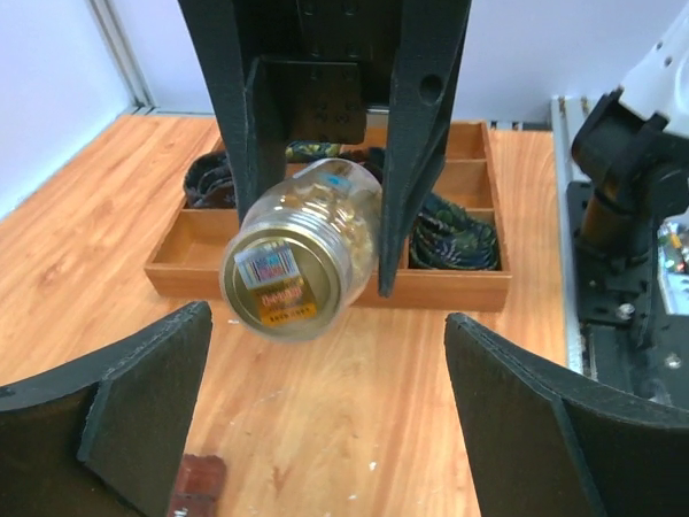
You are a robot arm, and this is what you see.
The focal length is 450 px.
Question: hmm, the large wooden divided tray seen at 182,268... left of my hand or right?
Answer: That's left.

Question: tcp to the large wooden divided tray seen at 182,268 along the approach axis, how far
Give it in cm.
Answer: Roughly 18.9 centimeters ahead of the tips.

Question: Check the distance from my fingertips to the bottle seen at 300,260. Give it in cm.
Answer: 2.9 centimeters from the fingertips.

